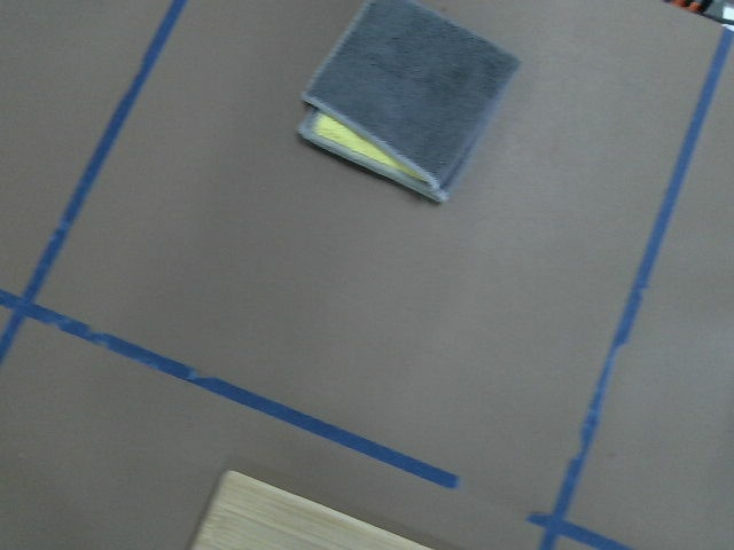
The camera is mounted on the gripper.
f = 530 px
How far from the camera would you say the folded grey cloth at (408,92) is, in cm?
38.2 cm.
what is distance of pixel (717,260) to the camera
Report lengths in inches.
Pixel (717,260) sits about 15.4 in away.
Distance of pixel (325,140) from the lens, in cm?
38.1 cm, roughly.
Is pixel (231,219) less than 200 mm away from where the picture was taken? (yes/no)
no
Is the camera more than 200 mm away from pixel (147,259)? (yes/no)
yes
